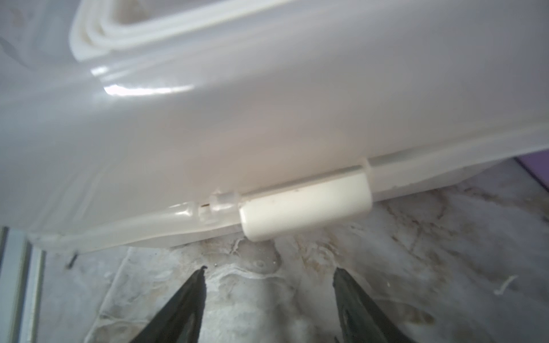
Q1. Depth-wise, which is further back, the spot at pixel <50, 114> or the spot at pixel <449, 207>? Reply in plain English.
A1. Comparing the spot at pixel <449, 207> and the spot at pixel <50, 114>, the more distant object is the spot at pixel <449, 207>.

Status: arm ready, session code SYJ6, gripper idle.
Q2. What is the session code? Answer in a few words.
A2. The code is SYJ6.

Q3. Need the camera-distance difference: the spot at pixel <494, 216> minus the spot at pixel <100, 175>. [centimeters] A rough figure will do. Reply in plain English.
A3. The spot at pixel <494, 216> is more remote from the camera than the spot at pixel <100, 175> by 7 cm.

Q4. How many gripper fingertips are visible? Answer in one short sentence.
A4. Two gripper fingertips are visible.

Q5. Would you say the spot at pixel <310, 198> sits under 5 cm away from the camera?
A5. No

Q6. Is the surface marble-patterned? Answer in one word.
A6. Yes

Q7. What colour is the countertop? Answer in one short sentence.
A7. The countertop is grey.

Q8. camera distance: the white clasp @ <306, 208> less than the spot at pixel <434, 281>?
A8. Yes

